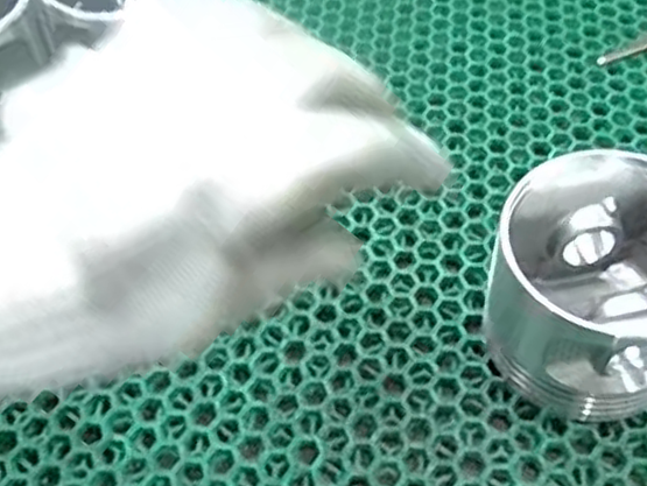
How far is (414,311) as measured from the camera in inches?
12.92

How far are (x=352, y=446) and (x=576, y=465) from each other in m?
0.083

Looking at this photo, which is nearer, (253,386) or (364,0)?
(253,386)

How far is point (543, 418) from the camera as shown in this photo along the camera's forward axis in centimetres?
29.7

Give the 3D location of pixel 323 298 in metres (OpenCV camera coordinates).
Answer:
(0.000, 0.024, 0.334)

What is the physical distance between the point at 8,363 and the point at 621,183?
0.213 meters

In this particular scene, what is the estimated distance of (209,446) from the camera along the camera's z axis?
0.299m

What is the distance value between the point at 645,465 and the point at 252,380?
15.1 centimetres

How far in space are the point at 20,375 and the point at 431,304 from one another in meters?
0.179

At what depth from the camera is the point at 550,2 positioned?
43.8 centimetres

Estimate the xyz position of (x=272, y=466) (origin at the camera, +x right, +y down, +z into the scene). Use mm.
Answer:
(-19, 83, 294)

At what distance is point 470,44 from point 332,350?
0.196 meters

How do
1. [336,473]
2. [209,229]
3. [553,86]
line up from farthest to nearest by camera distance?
[553,86] → [336,473] → [209,229]

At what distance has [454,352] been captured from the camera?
1.033ft

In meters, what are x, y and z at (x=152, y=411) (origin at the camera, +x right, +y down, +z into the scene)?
(-0.066, 0.065, 0.308)

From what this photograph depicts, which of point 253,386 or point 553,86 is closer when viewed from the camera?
point 253,386

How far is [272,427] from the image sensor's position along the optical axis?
302 mm

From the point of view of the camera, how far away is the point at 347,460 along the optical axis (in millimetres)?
293

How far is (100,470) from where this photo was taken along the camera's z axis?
0.970 feet

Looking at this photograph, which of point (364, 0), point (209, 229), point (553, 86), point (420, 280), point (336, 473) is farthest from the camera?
point (364, 0)

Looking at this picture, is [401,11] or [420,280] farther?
[401,11]

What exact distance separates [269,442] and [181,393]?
0.135 ft

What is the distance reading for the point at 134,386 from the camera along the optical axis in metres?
0.314
